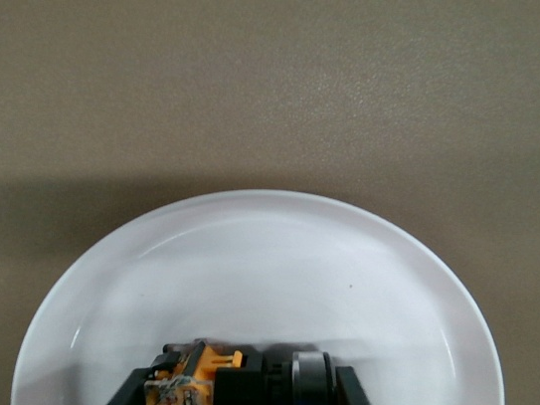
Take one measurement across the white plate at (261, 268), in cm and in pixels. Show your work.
Physical size ≈ 15.9 cm
Edges: (34, 317), (480, 314)
Apparent size = √((480 − 34)² + (317 − 314)²) = 446 px
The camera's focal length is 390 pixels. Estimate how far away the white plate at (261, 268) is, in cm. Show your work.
Distance = focal length × physical size ÷ apparent size = 390 × 15.9 ÷ 446 = 13.9 cm
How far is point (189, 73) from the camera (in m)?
0.137
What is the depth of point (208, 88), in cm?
13.8
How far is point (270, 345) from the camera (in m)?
0.157
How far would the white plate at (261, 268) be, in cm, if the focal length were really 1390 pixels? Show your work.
Distance = focal length × physical size ÷ apparent size = 1390 × 15.9 ÷ 446 = 49.6 cm
